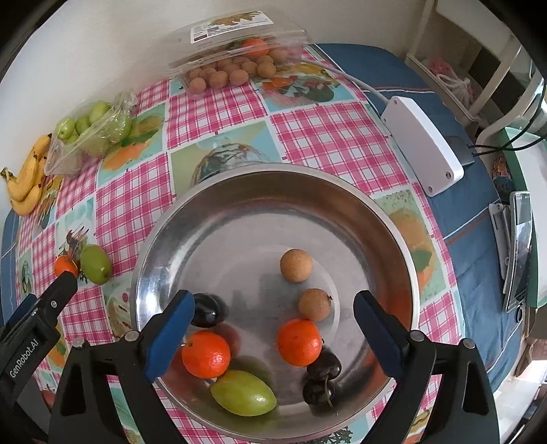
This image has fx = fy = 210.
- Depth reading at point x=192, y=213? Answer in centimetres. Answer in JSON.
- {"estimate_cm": 16.8}
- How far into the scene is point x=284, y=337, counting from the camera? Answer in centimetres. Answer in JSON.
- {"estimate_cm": 13.8}
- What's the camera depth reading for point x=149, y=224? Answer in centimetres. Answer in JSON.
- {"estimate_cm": 19.5}
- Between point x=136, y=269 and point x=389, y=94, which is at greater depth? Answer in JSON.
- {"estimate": "point x=389, y=94"}
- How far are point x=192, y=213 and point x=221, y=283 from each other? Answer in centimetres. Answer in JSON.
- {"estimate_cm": 6.5}
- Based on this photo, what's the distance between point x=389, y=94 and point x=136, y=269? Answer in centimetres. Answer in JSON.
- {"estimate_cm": 38.8}
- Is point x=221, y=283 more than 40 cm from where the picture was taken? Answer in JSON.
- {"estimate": false}
